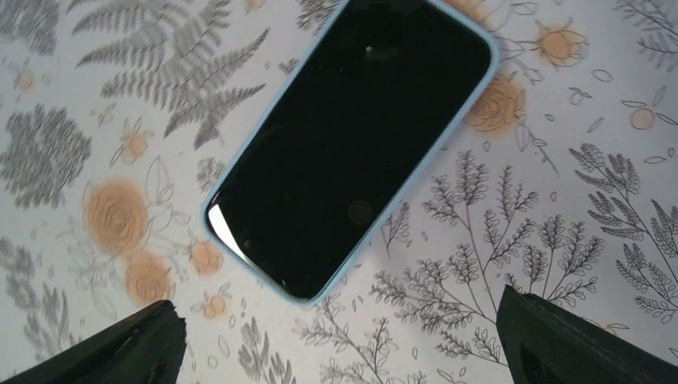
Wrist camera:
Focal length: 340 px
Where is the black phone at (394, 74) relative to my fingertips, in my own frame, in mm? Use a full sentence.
Relative to the jaws and in their own frame, the black phone at (394, 74) is 20 mm to the right, 55 mm up and 91 mm forward.
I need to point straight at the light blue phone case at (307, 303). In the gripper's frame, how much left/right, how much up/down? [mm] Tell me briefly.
Shift 20 mm to the left and 51 mm down.
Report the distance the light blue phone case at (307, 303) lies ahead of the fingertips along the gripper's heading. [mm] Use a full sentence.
Depth-wise, along the approach, the light blue phone case at (307, 303) lies in front of the fingers by 60 mm.
